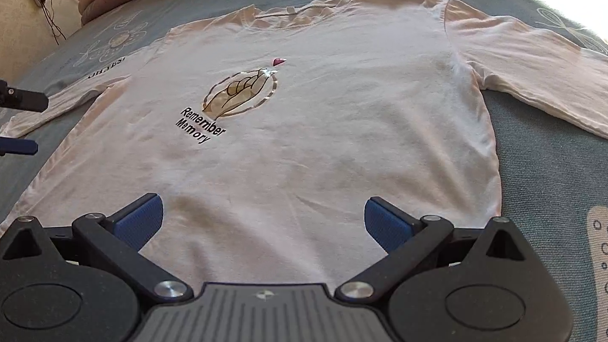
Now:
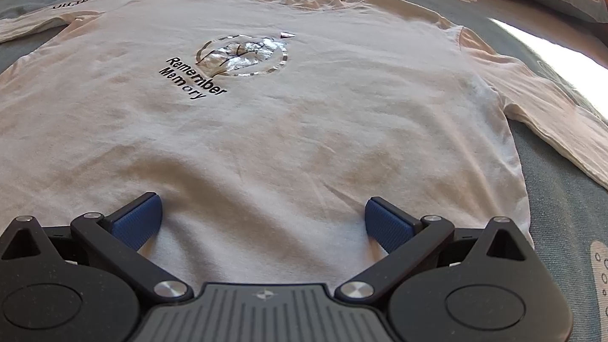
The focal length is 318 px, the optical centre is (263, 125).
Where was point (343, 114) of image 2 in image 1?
[317, 130]
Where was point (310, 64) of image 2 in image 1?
[295, 87]
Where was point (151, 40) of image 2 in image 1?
[169, 95]
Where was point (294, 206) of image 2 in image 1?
[269, 219]
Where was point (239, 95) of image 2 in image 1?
[234, 132]
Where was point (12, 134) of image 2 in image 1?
[74, 197]
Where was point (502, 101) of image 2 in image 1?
[480, 75]
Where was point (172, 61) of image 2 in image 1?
[185, 112]
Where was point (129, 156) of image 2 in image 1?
hidden
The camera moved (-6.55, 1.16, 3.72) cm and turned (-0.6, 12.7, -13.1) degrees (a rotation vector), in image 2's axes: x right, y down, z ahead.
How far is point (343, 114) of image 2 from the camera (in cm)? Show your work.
Match in image 1: (317, 130)
Lens distortion: small
With the camera's turn undone = (317, 130) rotated by (0.6, -12.7, 13.1) degrees = (244, 131)
Shift in x = 244 - 343 = -99 px
Pixels from centre = 244 - 263 = -19 px
Depth = (focal length * move right - pixels from centre * move ahead) / shift = (318 * (-6.55) - (-19) * 3.72) / (-99) = (-2082.9 - (-70.68)) / (-99) = -2012.22 / (-99) = 20.3 cm
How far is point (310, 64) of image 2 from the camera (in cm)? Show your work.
Match in image 1: (295, 87)
Lens distortion: small
With the camera's turn undone = (295, 87) rotated by (0.6, -12.7, 13.1) degrees = (233, 84)
Shift in x = 233 - 310 = -77 px
Pixels from centre = 233 - 263 = -30 px
Depth = (focal length * move right - pixels from centre * move ahead) / shift = (318 * (-6.55) - (-30) * 3.72) / (-77) = (-2082.9 - (-111.6)) / (-77) = -1971.3 / (-77) = 25.6 cm
